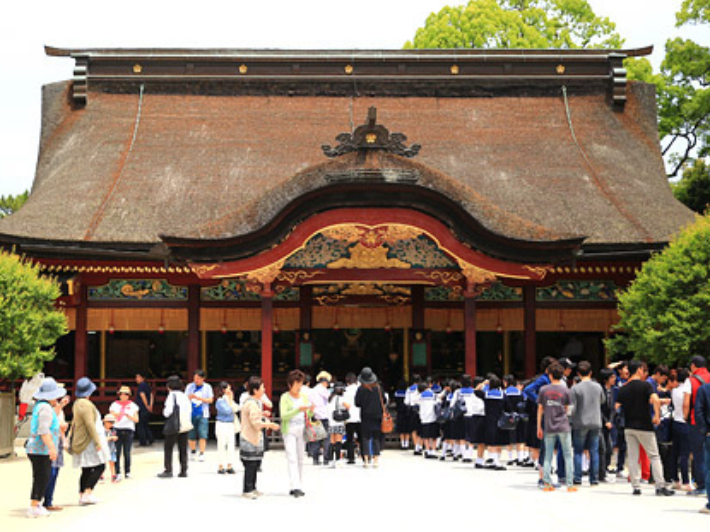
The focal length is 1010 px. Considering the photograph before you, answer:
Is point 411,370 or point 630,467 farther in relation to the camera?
point 411,370

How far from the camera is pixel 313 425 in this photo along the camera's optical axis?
14873 millimetres

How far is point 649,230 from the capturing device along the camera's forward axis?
24.8m

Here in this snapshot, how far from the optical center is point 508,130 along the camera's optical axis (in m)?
29.5

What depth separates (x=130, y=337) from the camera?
25236 millimetres

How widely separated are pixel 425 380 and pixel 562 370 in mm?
8191

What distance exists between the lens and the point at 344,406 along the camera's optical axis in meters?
17.7

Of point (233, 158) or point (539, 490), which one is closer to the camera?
point (539, 490)

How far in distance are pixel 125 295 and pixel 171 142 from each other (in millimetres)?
5508

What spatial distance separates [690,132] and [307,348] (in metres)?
20.7

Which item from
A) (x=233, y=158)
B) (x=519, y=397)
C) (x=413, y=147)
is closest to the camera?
(x=519, y=397)

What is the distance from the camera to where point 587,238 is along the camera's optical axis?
23.2m

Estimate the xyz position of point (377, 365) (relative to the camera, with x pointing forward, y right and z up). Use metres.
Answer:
(26.24, 0.57, -2.57)

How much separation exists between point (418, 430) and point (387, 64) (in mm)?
13278

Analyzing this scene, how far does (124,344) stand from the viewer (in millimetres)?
25197

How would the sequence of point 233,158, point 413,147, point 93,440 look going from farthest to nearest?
1. point 233,158
2. point 413,147
3. point 93,440

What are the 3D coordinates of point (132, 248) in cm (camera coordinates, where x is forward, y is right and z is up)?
(2294, -507, 39)

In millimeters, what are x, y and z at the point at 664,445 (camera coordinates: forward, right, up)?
(14868, 4501, -2614)

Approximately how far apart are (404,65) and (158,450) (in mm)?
14467

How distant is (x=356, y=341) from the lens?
85.8ft

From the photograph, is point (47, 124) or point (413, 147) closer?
point (413, 147)

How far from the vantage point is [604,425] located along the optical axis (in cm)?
1687

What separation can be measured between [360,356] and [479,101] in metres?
9.29
